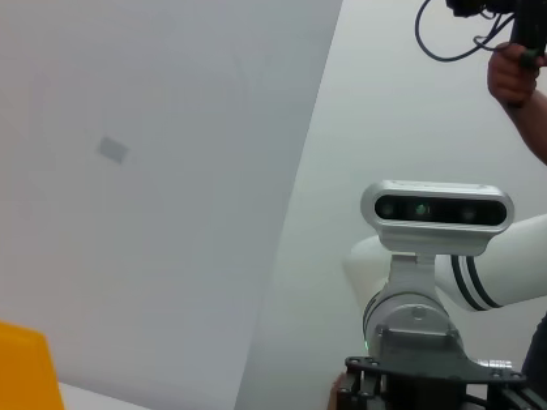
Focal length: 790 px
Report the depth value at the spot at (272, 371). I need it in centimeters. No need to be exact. 269
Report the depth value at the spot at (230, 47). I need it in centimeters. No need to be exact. 85
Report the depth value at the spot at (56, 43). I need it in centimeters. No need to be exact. 85
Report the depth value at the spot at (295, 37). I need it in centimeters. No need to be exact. 85
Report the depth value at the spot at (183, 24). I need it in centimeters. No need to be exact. 85
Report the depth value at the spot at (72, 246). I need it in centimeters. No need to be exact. 86
